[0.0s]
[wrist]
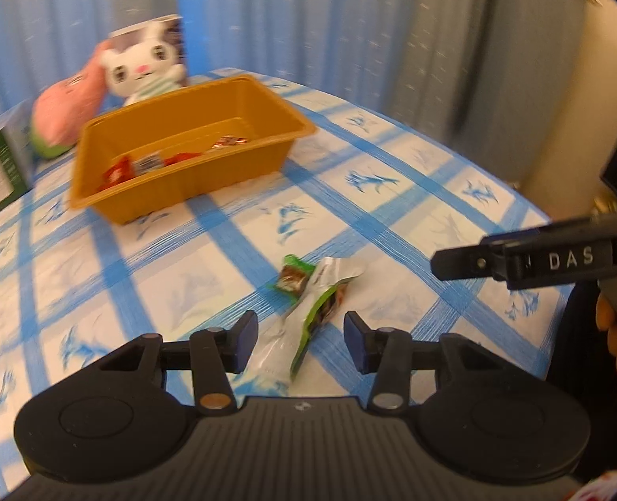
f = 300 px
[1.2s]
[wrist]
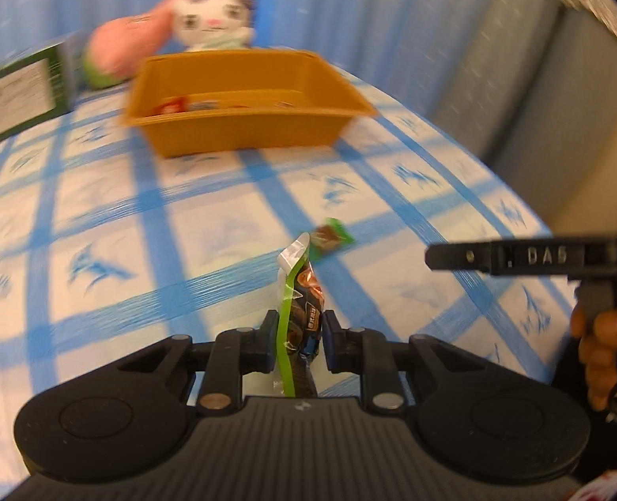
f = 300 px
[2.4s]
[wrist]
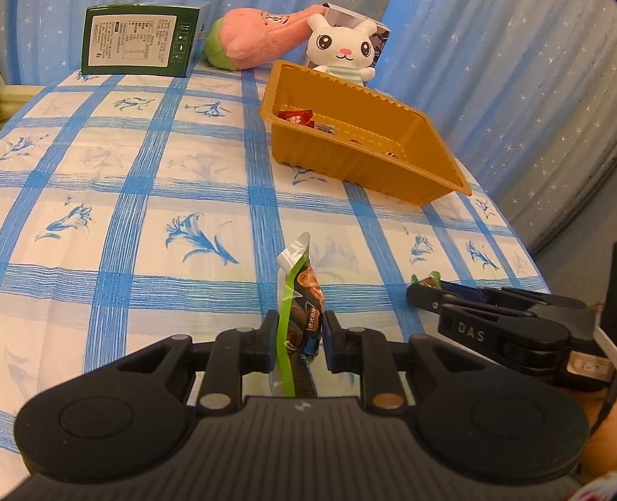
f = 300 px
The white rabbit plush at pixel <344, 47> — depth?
41.3 cm
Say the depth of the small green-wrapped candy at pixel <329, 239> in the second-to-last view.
24.2 cm
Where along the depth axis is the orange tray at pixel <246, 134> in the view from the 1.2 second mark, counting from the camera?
28.6 cm
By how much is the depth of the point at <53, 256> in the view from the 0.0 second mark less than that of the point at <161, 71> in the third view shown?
13.5 cm
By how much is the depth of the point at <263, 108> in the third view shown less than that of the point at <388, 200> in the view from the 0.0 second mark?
5.8 cm
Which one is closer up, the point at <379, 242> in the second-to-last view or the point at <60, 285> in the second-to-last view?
the point at <60, 285> in the second-to-last view
